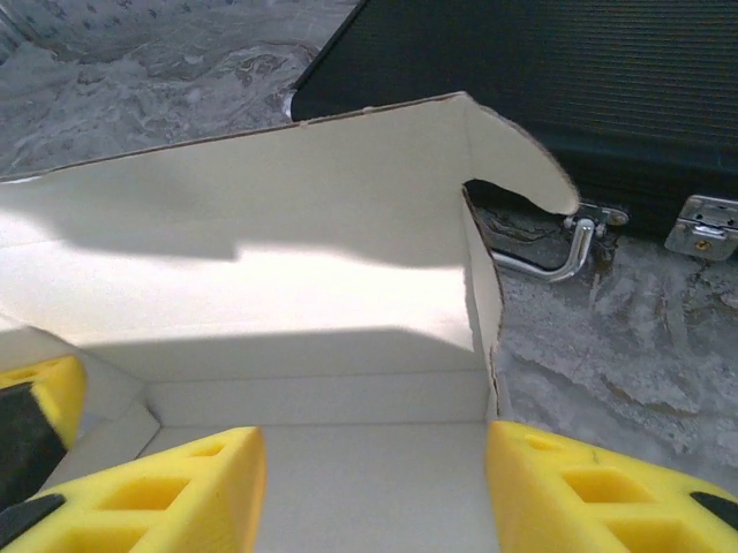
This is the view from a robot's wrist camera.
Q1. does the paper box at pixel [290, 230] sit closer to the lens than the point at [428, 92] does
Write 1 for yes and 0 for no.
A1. 1

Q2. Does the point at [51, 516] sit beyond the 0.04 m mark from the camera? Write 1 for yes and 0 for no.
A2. 1

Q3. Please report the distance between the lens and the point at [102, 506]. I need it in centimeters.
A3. approx. 6 cm

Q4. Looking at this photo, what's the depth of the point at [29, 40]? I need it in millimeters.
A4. approx. 629 mm

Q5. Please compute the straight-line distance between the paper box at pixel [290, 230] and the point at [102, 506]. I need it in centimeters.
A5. approx. 8 cm

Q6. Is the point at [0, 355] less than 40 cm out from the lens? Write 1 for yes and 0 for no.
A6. 1

